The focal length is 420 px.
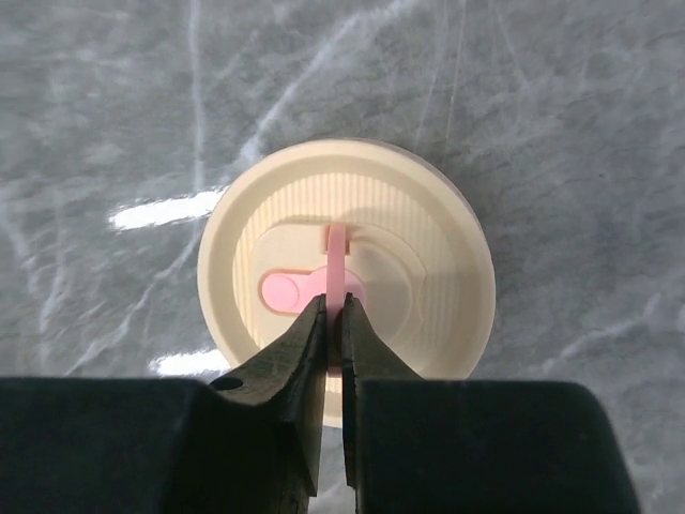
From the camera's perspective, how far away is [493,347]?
0.20 meters

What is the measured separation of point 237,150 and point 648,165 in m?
0.19

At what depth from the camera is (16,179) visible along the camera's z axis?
0.22m

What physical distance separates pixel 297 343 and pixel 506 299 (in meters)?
0.13

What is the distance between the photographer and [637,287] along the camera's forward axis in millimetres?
193

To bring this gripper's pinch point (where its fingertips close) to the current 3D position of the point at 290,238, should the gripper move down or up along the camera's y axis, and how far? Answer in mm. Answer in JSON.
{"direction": "up", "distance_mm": 25}

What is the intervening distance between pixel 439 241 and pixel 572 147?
0.287 feet

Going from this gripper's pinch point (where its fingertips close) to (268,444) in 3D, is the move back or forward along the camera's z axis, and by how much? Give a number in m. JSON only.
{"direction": "back", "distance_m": 0.096}

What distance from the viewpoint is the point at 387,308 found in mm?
158

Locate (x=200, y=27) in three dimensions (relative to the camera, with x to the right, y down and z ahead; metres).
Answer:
(-0.071, -0.107, 0.197)

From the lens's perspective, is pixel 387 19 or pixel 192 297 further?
pixel 192 297

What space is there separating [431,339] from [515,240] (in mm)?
71

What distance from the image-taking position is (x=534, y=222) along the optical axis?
19.3 centimetres

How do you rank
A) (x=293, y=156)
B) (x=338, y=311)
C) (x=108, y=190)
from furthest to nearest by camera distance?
(x=108, y=190) → (x=293, y=156) → (x=338, y=311)

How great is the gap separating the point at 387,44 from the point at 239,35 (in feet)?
0.23

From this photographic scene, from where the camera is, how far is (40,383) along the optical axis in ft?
0.11

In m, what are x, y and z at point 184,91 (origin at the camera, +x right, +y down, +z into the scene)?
(-0.080, -0.079, 0.203)

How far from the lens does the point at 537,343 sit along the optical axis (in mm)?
202

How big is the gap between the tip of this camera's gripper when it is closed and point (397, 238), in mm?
33

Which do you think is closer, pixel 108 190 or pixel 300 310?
pixel 300 310

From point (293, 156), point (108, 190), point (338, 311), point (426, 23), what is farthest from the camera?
point (108, 190)

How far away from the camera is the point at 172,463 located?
0.099ft

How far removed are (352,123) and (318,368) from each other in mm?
132

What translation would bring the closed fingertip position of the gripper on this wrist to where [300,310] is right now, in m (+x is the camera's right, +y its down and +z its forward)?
(-0.014, 0.003, 0.014)

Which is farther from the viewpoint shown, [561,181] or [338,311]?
[561,181]

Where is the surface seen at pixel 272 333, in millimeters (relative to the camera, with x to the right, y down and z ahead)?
(-32, 32, 173)

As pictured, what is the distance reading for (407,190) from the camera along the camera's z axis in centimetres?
14.8
